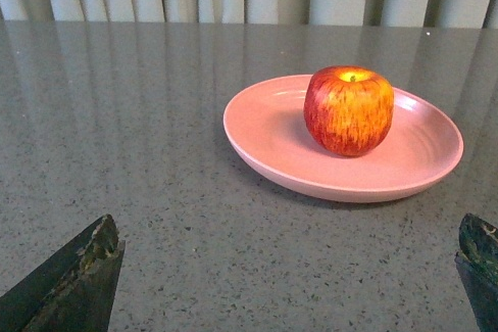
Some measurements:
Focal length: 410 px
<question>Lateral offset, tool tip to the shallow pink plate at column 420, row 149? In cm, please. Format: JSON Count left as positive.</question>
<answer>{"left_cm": -13.9}</answer>
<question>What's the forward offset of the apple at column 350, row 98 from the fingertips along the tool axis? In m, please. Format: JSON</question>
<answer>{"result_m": 0.197}</answer>
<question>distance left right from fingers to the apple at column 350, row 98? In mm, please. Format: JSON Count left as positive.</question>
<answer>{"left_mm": -70}</answer>
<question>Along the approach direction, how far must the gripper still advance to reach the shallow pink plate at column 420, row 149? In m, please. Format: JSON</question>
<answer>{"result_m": 0.210}</answer>
